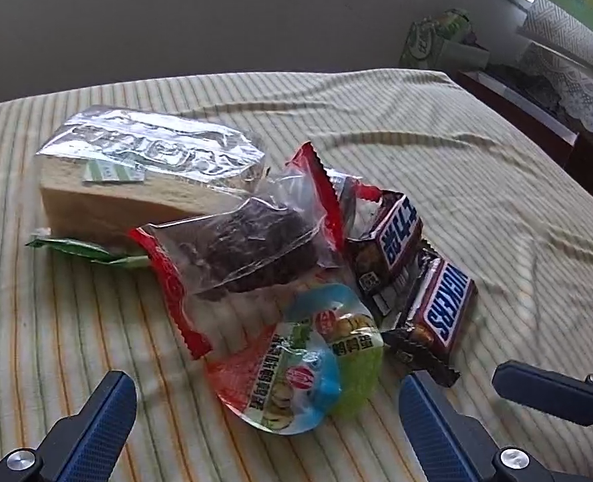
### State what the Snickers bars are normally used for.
They are eaten as a sweet snack.

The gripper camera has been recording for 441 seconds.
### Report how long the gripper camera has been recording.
441 seconds

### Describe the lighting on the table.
Dim and soft, with some shiny reflections

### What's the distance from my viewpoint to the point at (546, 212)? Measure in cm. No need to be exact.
30 cm

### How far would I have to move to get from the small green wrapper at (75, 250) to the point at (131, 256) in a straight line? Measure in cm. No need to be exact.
3 cm

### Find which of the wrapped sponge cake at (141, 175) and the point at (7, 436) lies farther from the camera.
The wrapped sponge cake at (141, 175)

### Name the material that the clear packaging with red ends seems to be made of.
Thin plastic film

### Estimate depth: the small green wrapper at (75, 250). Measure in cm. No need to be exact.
16 cm

